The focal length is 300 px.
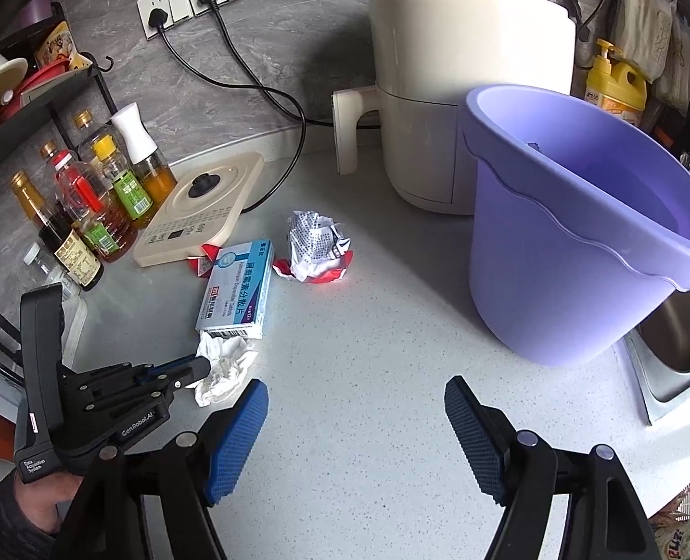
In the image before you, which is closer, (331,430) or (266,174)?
(331,430)

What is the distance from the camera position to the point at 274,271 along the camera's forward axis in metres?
0.305

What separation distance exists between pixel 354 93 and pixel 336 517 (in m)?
0.389

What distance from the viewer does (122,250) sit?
0.395 metres

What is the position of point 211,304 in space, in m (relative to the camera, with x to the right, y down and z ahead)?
(-0.127, 0.022, 0.262)

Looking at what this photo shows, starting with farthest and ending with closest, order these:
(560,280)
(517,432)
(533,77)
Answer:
(533,77), (560,280), (517,432)

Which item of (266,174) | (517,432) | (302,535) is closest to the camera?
(517,432)

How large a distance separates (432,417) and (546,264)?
13.3 cm

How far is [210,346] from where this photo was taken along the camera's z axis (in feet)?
0.786

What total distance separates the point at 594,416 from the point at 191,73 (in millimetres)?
658

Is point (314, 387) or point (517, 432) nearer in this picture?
point (517, 432)

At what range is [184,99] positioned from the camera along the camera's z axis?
0.375m

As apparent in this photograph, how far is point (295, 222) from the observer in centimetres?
25.1

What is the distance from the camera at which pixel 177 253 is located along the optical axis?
32.2 cm

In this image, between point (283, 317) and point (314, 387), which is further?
point (283, 317)

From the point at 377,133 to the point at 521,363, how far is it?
397 millimetres

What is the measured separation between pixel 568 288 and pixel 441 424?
129 millimetres

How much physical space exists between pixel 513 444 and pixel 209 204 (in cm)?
41.4

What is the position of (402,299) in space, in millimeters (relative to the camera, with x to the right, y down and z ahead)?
(50, 17, 258)

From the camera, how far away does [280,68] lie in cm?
36.1

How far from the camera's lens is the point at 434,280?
265mm

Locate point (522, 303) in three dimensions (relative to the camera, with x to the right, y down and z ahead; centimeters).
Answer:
(11.0, 1.3, 15.9)

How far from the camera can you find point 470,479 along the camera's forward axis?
15.5 cm
